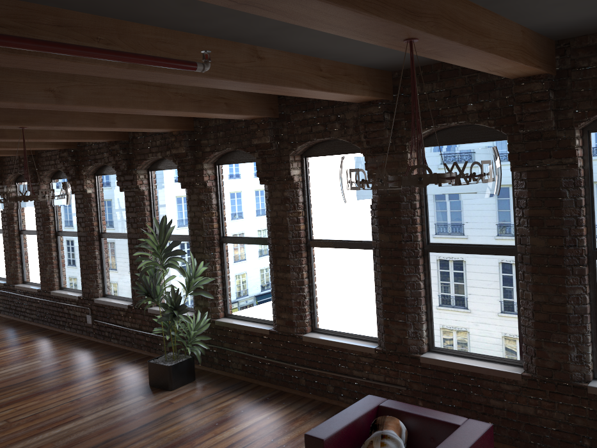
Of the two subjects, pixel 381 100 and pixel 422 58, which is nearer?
pixel 422 58

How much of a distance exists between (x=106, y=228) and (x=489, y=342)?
637 centimetres

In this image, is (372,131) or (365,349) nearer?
(372,131)

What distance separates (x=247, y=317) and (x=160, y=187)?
2.37 m

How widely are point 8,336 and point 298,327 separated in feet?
20.2

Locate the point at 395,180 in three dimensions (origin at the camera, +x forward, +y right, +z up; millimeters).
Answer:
(2536, 435, 195)

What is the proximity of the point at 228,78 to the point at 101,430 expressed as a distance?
409 centimetres

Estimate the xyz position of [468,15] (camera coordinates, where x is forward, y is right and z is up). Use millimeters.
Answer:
(3088, 946, 1161)

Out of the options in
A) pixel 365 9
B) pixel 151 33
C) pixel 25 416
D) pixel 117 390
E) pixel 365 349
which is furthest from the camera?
pixel 117 390

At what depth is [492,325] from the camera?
512 centimetres

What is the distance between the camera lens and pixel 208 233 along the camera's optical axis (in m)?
7.33

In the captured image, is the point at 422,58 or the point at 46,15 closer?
the point at 46,15

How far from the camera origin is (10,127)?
5606 mm

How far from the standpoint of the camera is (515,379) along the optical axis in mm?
4867

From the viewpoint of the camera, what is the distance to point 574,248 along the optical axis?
14.6 ft

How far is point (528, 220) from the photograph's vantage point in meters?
4.65

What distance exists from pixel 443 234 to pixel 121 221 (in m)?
5.45

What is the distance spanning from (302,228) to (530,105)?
9.42 feet

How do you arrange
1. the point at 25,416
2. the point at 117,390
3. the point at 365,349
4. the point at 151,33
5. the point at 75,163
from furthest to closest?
the point at 75,163 > the point at 117,390 > the point at 25,416 > the point at 365,349 > the point at 151,33

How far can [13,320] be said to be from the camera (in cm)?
1120

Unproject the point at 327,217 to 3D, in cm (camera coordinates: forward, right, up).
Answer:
(624, 32, 7)

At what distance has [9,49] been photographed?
2.66 m

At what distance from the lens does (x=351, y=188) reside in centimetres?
273
